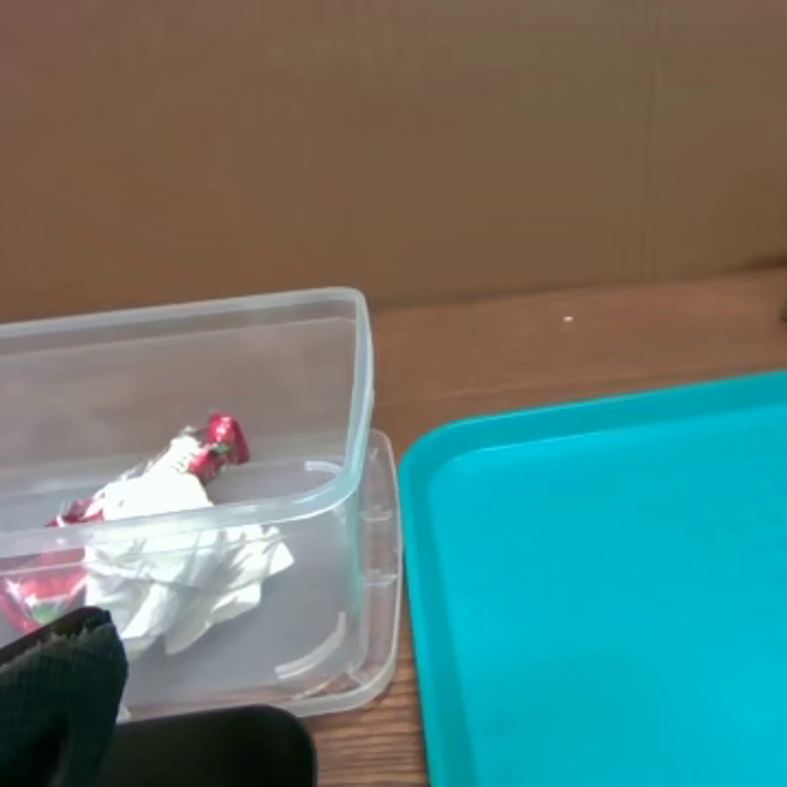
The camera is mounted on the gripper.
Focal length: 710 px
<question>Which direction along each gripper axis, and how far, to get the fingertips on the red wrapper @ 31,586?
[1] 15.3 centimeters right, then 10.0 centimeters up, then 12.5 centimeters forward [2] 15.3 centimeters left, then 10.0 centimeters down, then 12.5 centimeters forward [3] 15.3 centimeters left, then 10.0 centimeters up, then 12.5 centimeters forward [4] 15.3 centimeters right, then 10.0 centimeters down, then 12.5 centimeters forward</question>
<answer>2</answer>
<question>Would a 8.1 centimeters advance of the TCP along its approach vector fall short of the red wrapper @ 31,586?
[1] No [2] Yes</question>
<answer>2</answer>
